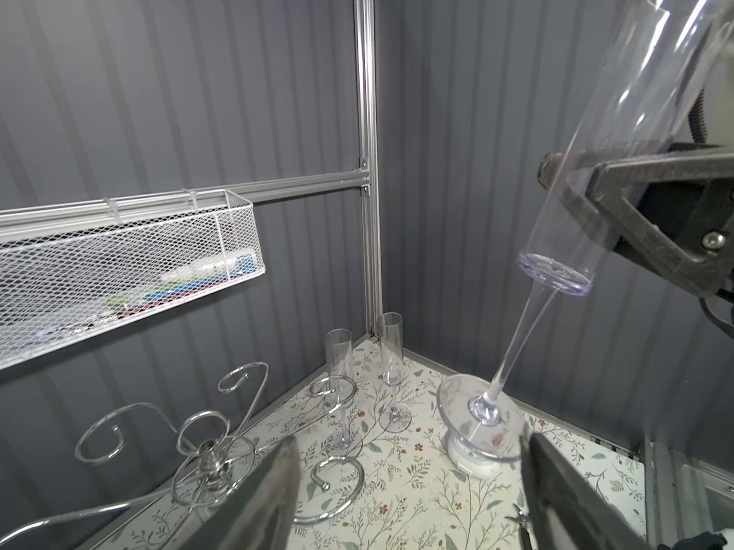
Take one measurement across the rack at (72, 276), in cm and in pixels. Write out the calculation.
Actual size: about 16.4 cm
Edge pixels: (93, 201), (118, 326)
Apparent size = sqrt((118 - 93)^2 + (326 - 201)^2) = 127 px
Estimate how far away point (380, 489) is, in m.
0.551
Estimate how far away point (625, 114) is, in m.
0.145
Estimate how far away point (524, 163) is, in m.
0.615
